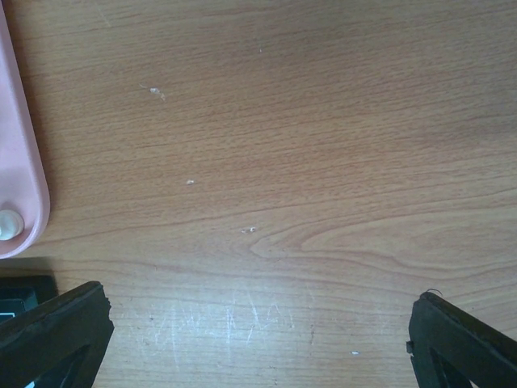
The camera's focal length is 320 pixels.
Q1. What's the lateral misalignment of the pink tray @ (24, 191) relative to the jaws (centimetres)?
A1. left by 13.0

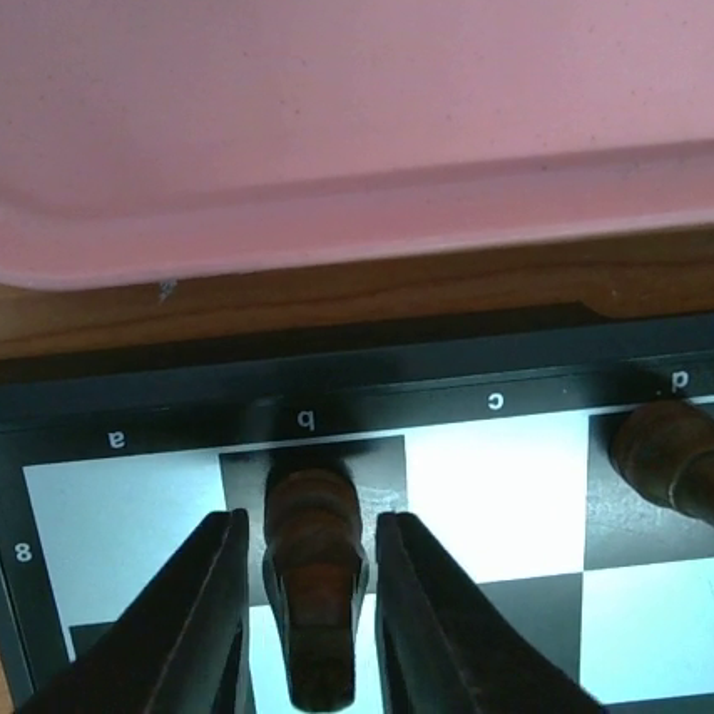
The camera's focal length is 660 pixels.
Q2. What's the lateral misalignment of the pink tray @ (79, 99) relative to the jaws (centimetres)?
A2. left by 3.9

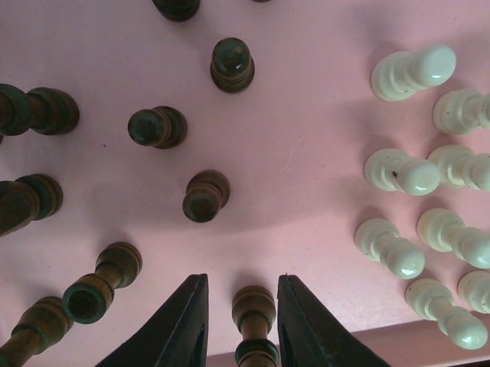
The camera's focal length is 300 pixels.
Q3. What's the lateral misalignment of the dark pawn @ (48, 111) relative to the jaws (centimetres)?
A3. left by 6.3

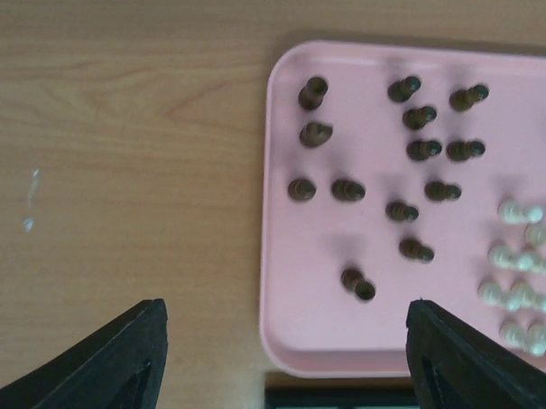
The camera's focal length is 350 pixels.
Q4. What's the lateral misalignment of the pink tray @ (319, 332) relative to the jaws (centimetres)?
A4. right by 2.2

